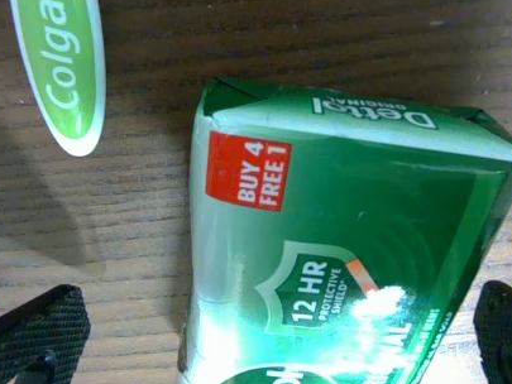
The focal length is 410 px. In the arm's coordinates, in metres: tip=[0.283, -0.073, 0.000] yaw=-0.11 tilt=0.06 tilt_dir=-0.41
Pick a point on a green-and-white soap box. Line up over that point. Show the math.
Green-and-white soap box: at (350, 262)
Where the gripper would land: (267, 305)
Gap right in the picture ≈ 0.013 m
Gap up in the picture ≈ 0.028 m
Picture right, in the arm's axes = (cos(yaw), sin(yaw)) = (cos(-0.11), sin(-0.11)) = (0.994, -0.110)
Picture up, in the arm's axes = (-sin(yaw), cos(yaw)) = (0.110, 0.994)
Move = gap right × picture right + gap up × picture up = 0.013 × (0.994, -0.110) + 0.028 × (0.110, 0.994) = (0.016, 0.026) m
Goal = tip + move = (0.283, -0.073) + (0.016, 0.026) = (0.299, -0.047) m
Distance to move = √(0.016² + 0.026²) = 0.031 m
Lined up to begin with (within 0.02 m)? 0.031 ≥ 0.02, so no
